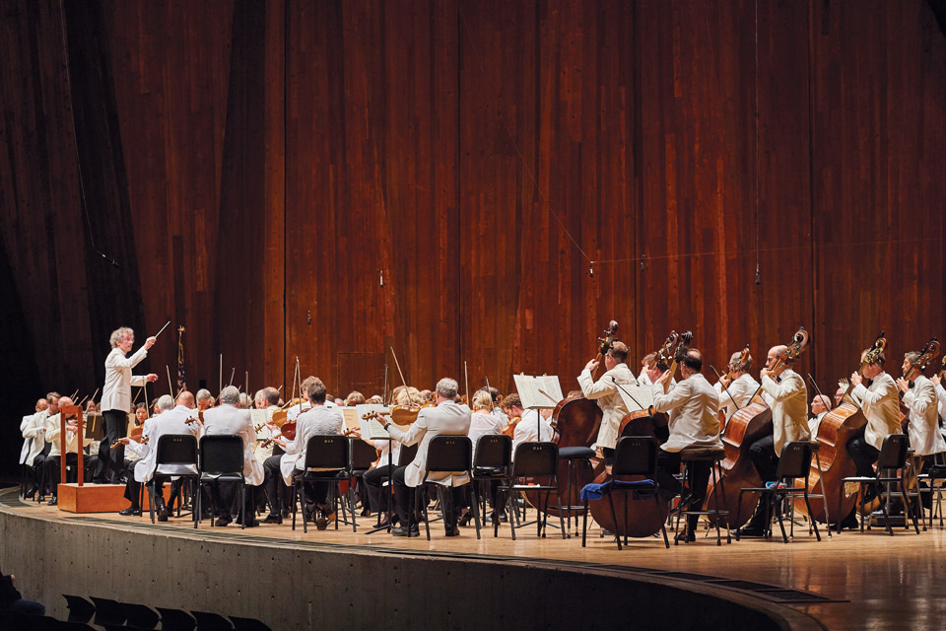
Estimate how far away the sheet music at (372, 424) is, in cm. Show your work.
Edge pixels: (372, 403), (372, 439)
True size ≈ 26.3 cm
Apparent size = 439 − 403 = 36 px
Focal length ≈ 2210 px
Depth = focal length × true size / apparent size = 2210 × 26.3 / 36 = 1614.5 cm
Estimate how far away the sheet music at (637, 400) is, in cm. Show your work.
Edge pixels: (616, 387), (651, 387)
True size ≈ 25.1 cm
Apparent size = 651 − 616 = 35 px
Depth = focal length × true size / apparent size = 2210 × 25.1 / 35 = 1584.9 cm
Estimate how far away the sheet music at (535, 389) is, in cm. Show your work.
Edge pixels: (517, 390), (561, 391)
True size ≈ 32.3 cm
Apparent size = √((561 − 517)² + (391 − 390)²) = 44 px
Depth = focal length × true size / apparent size = 2210 × 32.3 / 44 = 1622.3 cm
